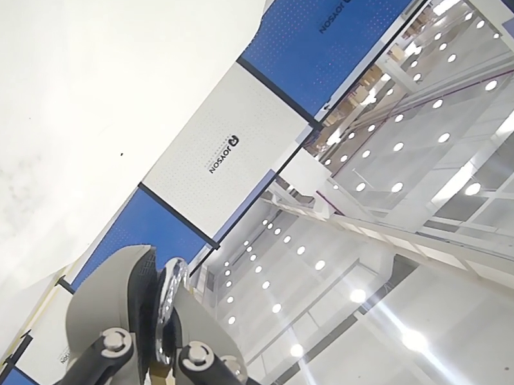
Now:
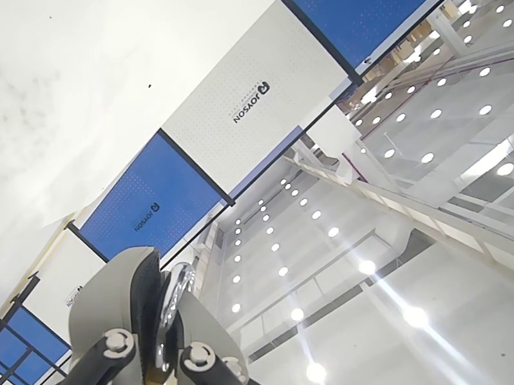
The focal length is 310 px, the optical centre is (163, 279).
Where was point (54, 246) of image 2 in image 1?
[46, 303]
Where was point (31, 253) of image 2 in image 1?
[23, 314]
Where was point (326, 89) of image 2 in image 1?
[291, 136]
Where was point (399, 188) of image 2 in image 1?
[375, 218]
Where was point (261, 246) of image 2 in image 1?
[251, 285]
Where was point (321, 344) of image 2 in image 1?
[324, 379]
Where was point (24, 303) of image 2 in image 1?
[17, 364]
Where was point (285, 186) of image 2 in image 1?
[267, 226]
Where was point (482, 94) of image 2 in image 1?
[438, 124]
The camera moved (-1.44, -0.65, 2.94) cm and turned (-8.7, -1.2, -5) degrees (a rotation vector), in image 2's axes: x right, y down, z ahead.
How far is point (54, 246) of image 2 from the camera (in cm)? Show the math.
In image 1: (46, 303)
Lens distortion: small
With the camera's turn undone = (46, 303) rotated by (8.7, 1.2, 5) degrees = (54, 246)
Disparity in x = 54 − 54 = 0 px, too small to triangulate
Estimated depth ≈ 421.2 cm
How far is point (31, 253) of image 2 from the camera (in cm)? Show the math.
In image 1: (23, 314)
Lens distortion: small
With the camera's turn undone = (23, 314) rotated by (8.7, 1.2, 5) degrees = (31, 255)
Disparity in y = 255 − 253 = 2 px, too small to triangulate
Estimated depth ≈ 354.4 cm
